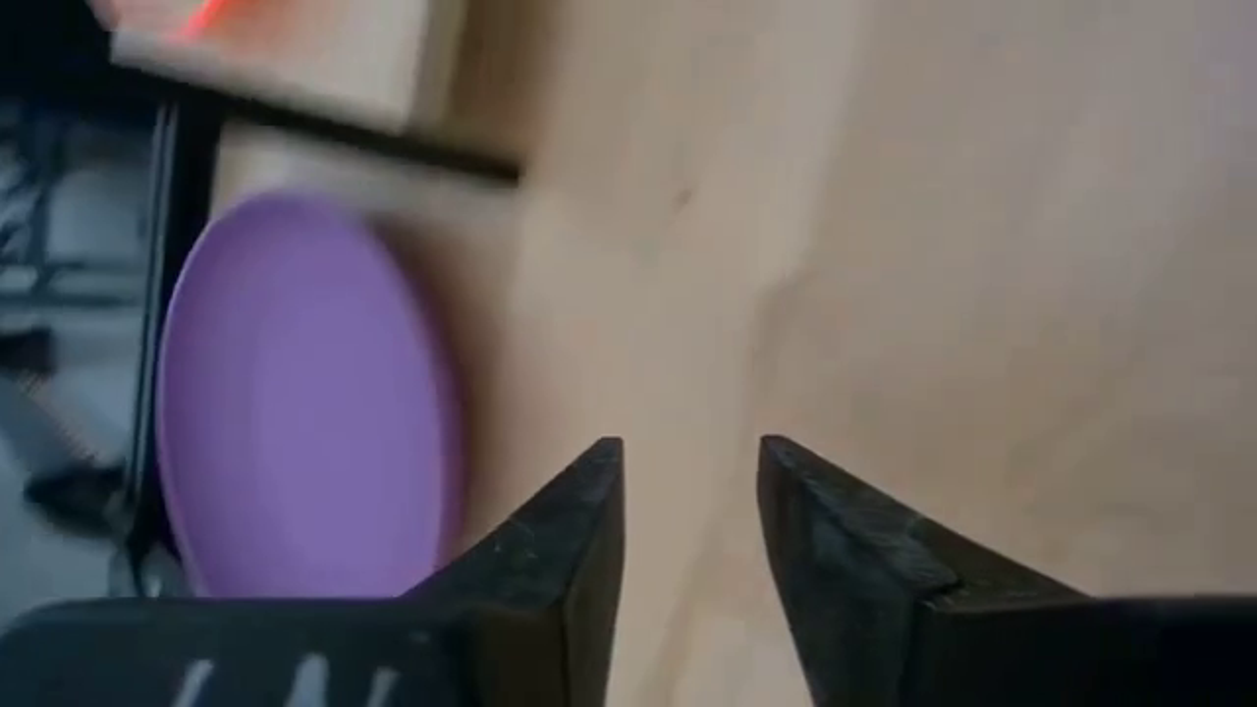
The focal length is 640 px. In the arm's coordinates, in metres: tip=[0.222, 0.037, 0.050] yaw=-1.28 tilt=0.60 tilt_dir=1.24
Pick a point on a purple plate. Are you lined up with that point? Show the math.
Purple plate: pixel (295, 393)
Spot straight below the gripper: (794, 428)
Gap right in the picture: about -0.209 m
Gap up in the picture: about 0.002 m
Picture right, in the arm's axes = (cos(yaw), sin(yaw)) = (cos(-1.28), sin(-1.28)) = (0.287, -0.958)
Picture up, in the arm's axes = (-sin(yaw), cos(yaw)) = (0.958, 0.287)
Move = gap right * picture right + gap up * picture up = -0.209 * (0.287, -0.958) + 0.002 * (0.958, 0.287) = (-0.058, 0.201) m
Target = tip + move = (0.222, 0.037) + (-0.058, 0.201) = (0.164, 0.238) m
Distance to move = sqrt((-0.058)^2 + 0.201^2) = 0.209 m
Lined up (within 0.02 m)? 0.209 >= 0.02, so no
